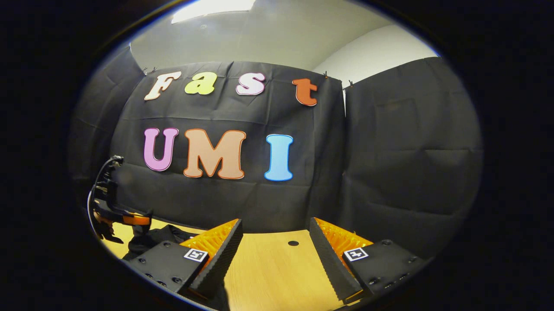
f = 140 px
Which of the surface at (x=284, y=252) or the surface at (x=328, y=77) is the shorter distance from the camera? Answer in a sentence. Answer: Out of the surface at (x=284, y=252) and the surface at (x=328, y=77), closest to the camera is the surface at (x=284, y=252).
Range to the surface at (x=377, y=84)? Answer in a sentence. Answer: In camera coordinates, the surface at (x=377, y=84) has a depth of 730 millimetres.
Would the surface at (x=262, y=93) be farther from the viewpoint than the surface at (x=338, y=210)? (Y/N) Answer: N.
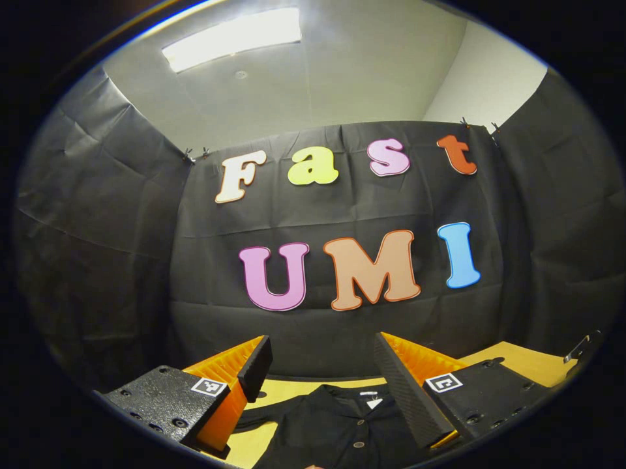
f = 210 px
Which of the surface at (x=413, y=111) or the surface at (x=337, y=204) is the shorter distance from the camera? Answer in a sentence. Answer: Out of the surface at (x=413, y=111) and the surface at (x=337, y=204), closest to the camera is the surface at (x=337, y=204).
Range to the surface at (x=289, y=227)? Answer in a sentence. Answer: In camera coordinates, the surface at (x=289, y=227) has a depth of 807 millimetres.
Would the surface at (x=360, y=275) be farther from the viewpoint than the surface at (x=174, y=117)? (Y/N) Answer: N.
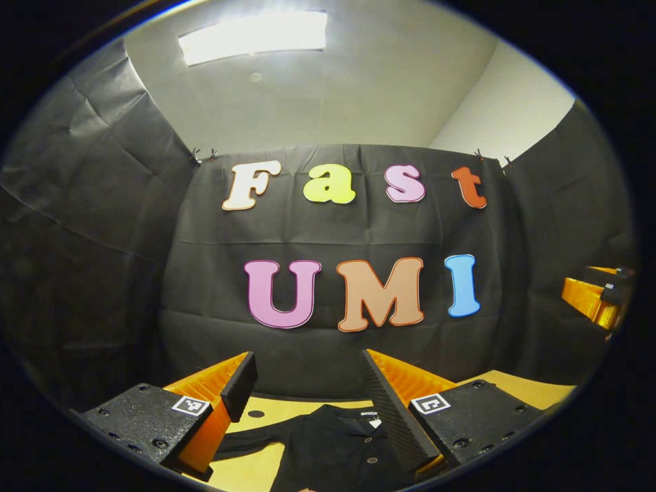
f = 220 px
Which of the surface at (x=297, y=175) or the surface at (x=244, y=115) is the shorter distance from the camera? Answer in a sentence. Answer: Out of the surface at (x=297, y=175) and the surface at (x=244, y=115), closest to the camera is the surface at (x=297, y=175).
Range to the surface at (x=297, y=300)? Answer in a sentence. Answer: In camera coordinates, the surface at (x=297, y=300) has a depth of 750 millimetres.
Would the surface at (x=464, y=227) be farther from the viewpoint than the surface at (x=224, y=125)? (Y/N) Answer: N.
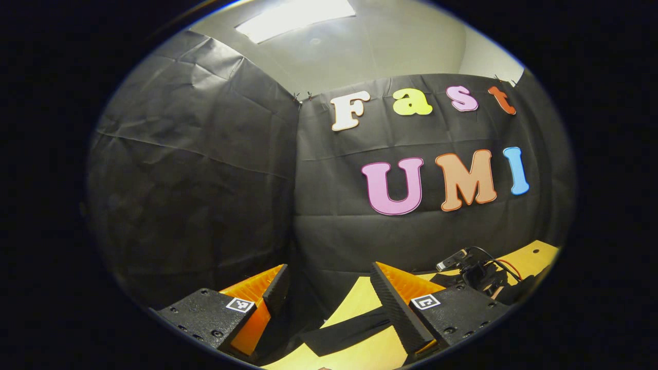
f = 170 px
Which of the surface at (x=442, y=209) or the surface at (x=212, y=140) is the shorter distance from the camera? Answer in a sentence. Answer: Out of the surface at (x=442, y=209) and the surface at (x=212, y=140), closest to the camera is the surface at (x=212, y=140).
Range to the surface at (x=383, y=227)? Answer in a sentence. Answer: In camera coordinates, the surface at (x=383, y=227) has a depth of 725 millimetres.
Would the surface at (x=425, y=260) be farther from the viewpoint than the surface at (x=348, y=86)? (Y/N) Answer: N.
